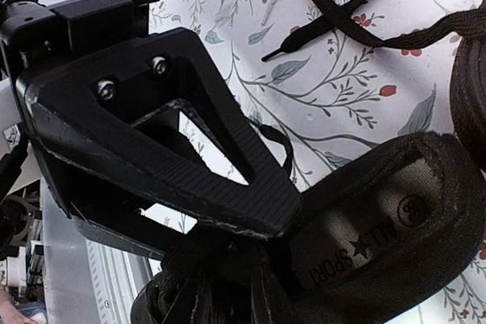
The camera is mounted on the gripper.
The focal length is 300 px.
Which way, right or left, should the shoe located at (391,225) be pushed, as seen from the camera, to bring it to the middle of the picture? Left
If the camera turned toward the shoe located at (391,225) and badly overshot, from which edge of the view would the shoe located at (391,225) leave, left or right? Left
From the camera's view, which side of the gripper is the printed insole located at (363,225) not on, right or left? Left
